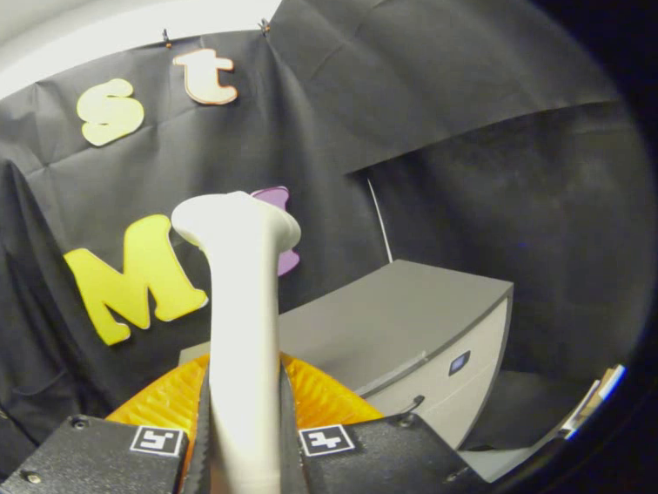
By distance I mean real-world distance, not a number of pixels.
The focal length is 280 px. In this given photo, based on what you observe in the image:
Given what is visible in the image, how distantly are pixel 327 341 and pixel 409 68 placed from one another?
2.161ft

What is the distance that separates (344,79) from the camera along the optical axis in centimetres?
64.1

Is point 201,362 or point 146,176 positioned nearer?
point 201,362

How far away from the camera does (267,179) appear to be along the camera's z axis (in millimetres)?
760

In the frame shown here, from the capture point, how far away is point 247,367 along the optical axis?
10.1cm

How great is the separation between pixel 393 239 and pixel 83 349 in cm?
84.7

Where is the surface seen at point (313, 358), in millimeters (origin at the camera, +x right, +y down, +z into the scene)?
(-13, 186, 382)

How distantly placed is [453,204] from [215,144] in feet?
2.167

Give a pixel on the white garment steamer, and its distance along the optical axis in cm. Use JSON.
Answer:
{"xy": [242, 318], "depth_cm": 11.5}

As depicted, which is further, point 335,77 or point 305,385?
point 335,77

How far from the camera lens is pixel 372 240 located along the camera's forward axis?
0.883 meters

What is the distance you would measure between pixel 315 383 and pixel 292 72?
38.33 inches

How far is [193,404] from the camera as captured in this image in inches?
3.18

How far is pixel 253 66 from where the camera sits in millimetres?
718

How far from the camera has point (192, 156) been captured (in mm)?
657

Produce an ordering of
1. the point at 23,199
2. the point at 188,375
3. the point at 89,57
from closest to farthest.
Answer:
the point at 188,375
the point at 23,199
the point at 89,57

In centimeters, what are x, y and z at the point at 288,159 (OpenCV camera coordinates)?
(-10.8, -29.5, 78.2)

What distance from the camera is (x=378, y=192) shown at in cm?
84.8
